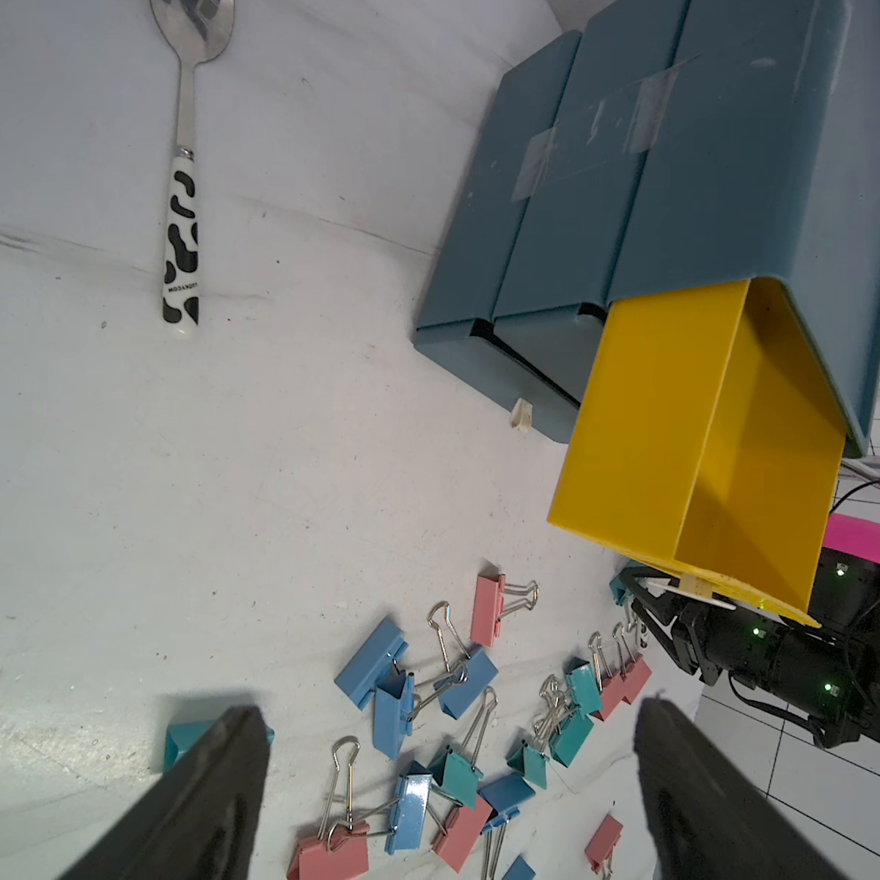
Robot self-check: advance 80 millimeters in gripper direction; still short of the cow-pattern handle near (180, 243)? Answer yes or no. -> Yes.
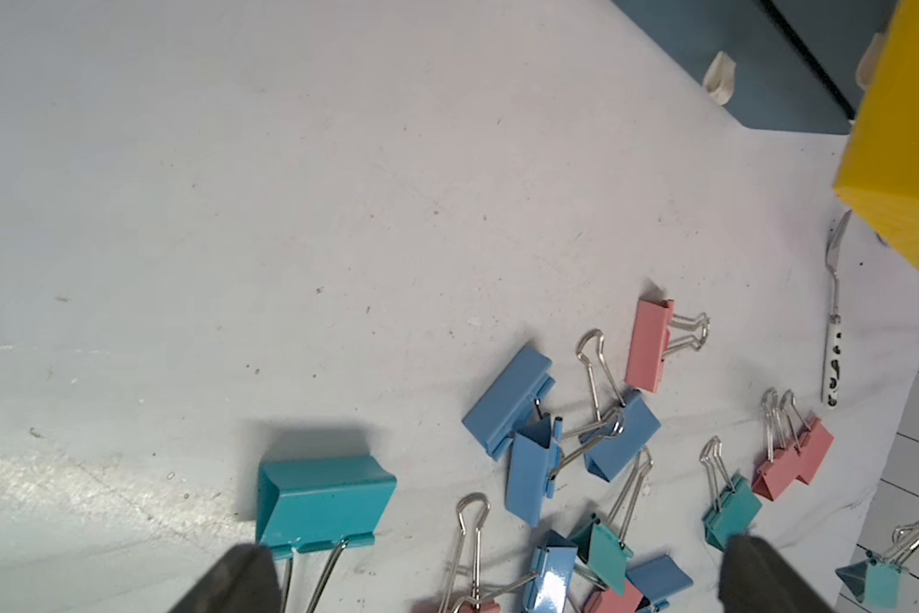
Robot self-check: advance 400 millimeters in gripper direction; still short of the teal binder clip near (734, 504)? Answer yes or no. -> No.
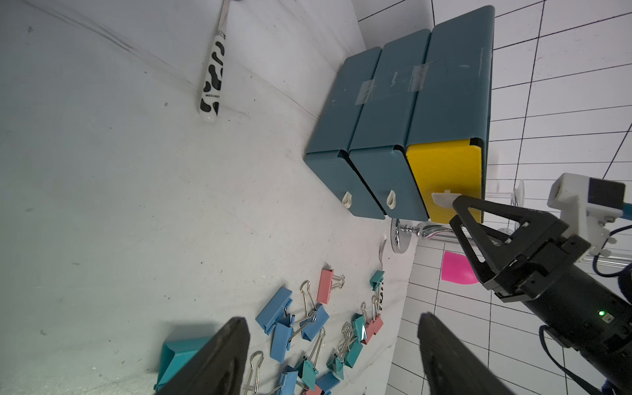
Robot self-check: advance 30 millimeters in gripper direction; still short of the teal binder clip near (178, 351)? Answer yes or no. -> Yes.
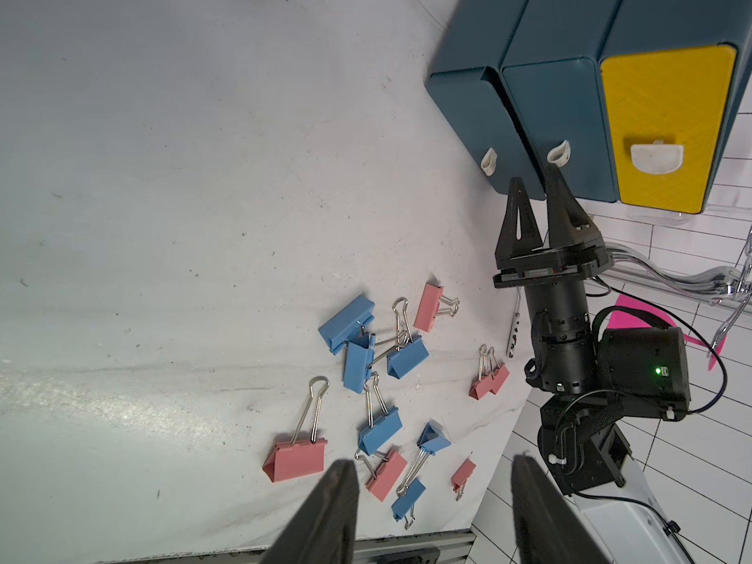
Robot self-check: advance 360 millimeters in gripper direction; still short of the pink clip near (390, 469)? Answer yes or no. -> No.
